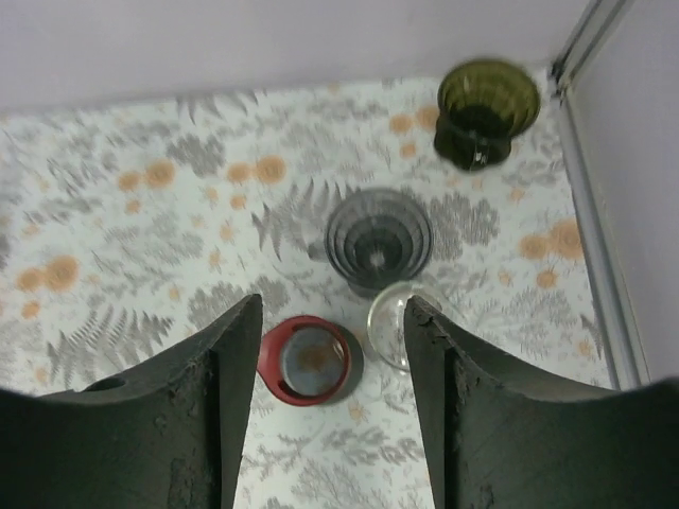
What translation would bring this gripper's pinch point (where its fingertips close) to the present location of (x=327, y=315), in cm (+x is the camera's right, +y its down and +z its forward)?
(-1.0, 5.0, 32.2)

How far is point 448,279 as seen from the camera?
1.544 feet

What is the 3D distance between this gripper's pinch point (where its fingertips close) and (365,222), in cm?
30.4

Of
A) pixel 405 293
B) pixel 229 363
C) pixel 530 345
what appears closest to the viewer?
pixel 229 363

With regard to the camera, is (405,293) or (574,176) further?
(574,176)

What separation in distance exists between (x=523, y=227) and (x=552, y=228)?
0.105 ft

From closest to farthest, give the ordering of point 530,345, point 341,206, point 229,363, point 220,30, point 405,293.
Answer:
point 229,363, point 405,293, point 341,206, point 530,345, point 220,30

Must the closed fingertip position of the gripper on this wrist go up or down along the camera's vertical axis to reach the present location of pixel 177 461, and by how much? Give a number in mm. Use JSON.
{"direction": "down", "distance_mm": 18}

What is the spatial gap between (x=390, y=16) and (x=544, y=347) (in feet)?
1.324

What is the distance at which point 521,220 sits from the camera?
0.482m

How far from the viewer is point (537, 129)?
512mm

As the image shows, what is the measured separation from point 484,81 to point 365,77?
0.527 ft

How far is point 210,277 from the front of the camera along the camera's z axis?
19.49 inches

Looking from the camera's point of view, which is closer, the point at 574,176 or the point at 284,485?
the point at 284,485

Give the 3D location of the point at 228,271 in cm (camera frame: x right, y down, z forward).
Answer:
(-13.0, 1.9, 49.5)

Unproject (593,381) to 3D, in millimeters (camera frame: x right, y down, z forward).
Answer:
(267, 131, 429)

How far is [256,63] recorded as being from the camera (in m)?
0.525

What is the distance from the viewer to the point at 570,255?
0.466 metres

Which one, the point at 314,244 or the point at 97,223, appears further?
the point at 97,223

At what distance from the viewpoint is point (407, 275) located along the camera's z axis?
40.2 centimetres

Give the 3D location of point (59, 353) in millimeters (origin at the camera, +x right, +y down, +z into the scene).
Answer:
(-328, 115, 486)

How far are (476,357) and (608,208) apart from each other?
483mm

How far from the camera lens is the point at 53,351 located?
48.7 centimetres

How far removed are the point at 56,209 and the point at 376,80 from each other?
1.489ft

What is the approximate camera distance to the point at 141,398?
62mm

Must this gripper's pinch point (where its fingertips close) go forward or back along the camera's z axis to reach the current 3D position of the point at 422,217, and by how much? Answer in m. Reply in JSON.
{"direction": "forward", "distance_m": 0.264}

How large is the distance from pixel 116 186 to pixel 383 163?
34.8 cm
